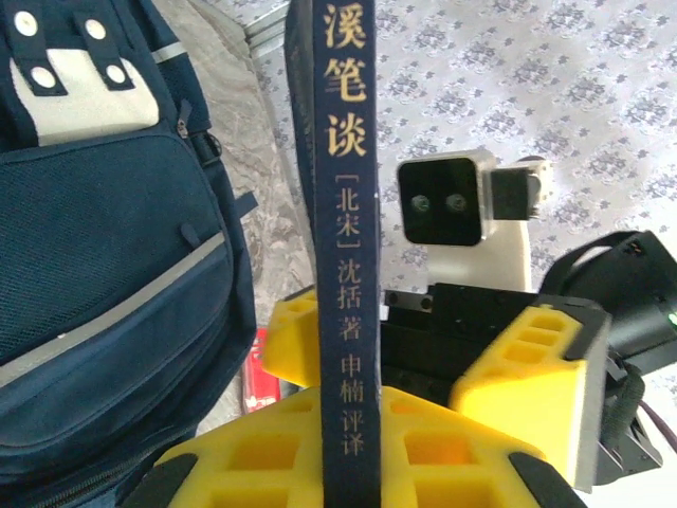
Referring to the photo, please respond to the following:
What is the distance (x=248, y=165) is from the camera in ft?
2.010

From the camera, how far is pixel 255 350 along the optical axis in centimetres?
50.0

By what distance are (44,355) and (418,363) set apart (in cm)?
20.7

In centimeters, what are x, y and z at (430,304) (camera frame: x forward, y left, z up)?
(20.9, -4.3, -2.5)

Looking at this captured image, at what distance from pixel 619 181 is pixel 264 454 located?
2.222 ft

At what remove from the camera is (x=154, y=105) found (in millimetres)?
368

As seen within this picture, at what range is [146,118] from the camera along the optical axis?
0.353 m

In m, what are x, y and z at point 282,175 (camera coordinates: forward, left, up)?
(0.712, 0.104, 0.136)

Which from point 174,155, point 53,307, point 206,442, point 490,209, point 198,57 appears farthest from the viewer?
point 198,57

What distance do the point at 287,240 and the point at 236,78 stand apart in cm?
26.6

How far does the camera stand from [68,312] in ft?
0.848

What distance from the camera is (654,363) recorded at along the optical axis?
0.231 m

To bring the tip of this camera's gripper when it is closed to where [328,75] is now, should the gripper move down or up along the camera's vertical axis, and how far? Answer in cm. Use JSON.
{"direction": "up", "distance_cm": 5.8}

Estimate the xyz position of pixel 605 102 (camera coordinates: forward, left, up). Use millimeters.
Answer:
(588, -375, 218)

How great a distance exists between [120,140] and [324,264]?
0.337 metres

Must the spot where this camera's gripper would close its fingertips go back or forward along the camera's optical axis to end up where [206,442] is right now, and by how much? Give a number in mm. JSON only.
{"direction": "back", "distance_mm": 26}

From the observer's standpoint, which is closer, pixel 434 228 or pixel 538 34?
pixel 434 228

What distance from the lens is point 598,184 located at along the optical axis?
23.67 inches

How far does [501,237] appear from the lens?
0.647ft

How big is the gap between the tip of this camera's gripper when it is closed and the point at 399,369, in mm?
117

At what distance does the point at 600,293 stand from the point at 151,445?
28.9 cm

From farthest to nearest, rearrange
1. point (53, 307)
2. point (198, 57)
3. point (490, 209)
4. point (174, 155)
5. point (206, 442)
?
point (198, 57), point (174, 155), point (53, 307), point (490, 209), point (206, 442)

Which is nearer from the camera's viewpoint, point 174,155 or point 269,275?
point 174,155

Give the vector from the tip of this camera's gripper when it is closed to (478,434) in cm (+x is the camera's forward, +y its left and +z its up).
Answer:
(-2.4, -2.1, 0.5)

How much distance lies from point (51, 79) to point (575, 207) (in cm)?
64.3

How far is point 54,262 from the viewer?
0.259m

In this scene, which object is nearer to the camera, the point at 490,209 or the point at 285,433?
the point at 285,433
